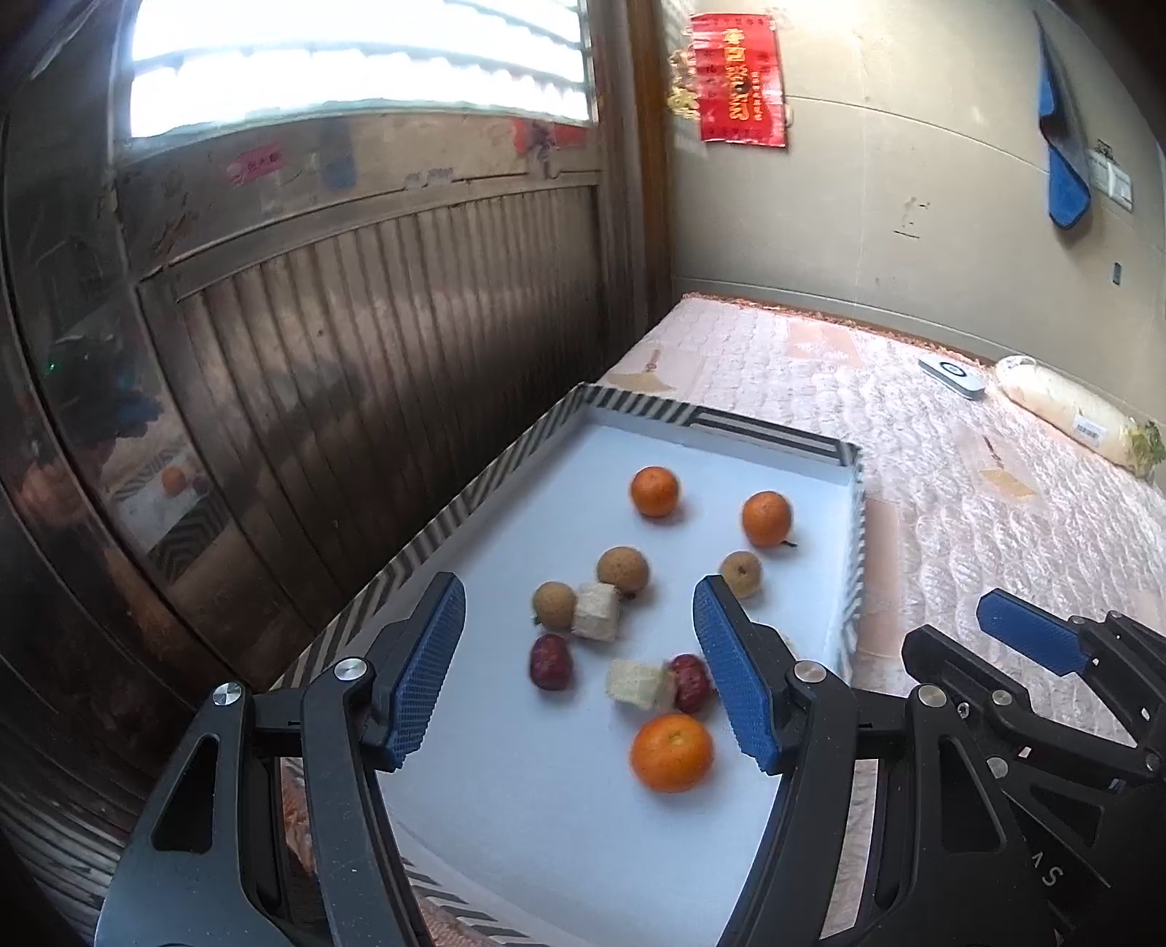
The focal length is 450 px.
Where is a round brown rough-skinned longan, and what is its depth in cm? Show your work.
Location: (621, 567)
Edges: (600, 557), (648, 580)
Size in pixels = sqrt((648 - 600)^2 + (580 - 557)^2) = 53 px
True size: about 2.7 cm
Distance from the camera = focal length * true size / size in pixels = 450 * 2.7 / 53 = 22.9 cm
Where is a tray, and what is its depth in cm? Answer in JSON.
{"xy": [524, 823], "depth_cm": 14.4}
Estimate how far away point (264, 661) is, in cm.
25.6
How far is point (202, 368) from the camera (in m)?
0.191
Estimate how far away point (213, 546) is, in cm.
21.5
